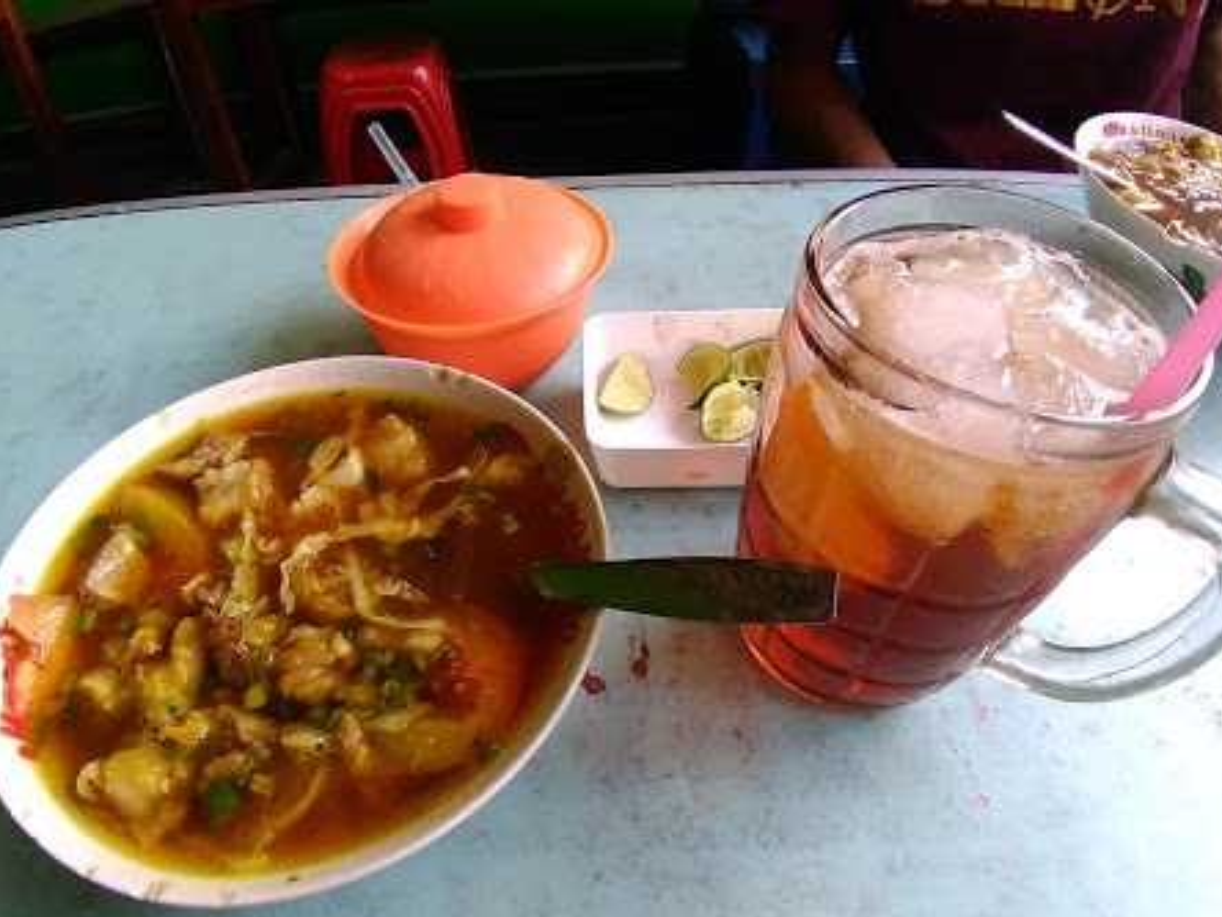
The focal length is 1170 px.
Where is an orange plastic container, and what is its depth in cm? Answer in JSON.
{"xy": [474, 273], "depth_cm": 38.3}
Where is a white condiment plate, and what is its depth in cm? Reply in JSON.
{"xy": [670, 411], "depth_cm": 38.1}
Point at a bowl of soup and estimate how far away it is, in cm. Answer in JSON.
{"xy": [284, 629], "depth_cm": 32.7}
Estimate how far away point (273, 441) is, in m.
0.375
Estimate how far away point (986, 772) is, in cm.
31.7
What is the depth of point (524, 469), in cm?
35.8
